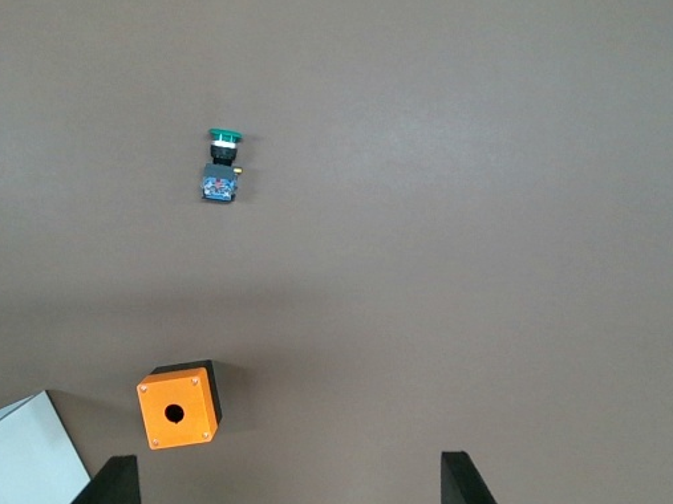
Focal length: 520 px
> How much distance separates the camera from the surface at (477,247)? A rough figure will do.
61 cm, roughly.
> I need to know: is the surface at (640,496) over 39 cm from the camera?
Yes
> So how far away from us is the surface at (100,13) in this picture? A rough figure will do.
I'd estimate 58 cm.
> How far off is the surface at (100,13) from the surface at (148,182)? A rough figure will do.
Straight line: 19 cm.
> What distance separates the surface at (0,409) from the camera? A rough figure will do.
I'd say 61 cm.
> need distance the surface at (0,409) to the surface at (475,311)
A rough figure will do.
They're about 60 cm apart.
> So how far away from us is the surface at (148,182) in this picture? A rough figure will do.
That's 60 cm.
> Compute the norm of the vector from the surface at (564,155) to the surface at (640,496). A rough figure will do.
About 45 cm apart.
